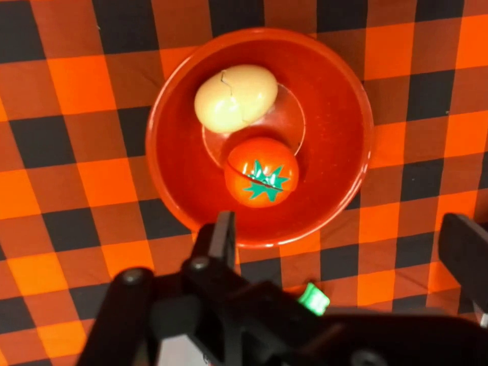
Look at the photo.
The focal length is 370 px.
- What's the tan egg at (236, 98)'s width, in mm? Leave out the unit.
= 43
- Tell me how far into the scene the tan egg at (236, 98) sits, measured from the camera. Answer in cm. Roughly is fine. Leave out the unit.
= 27
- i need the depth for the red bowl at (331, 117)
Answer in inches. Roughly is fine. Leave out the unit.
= 12
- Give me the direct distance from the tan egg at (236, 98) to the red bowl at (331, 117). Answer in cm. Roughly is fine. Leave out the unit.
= 8
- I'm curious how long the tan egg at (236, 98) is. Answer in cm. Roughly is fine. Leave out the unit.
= 6
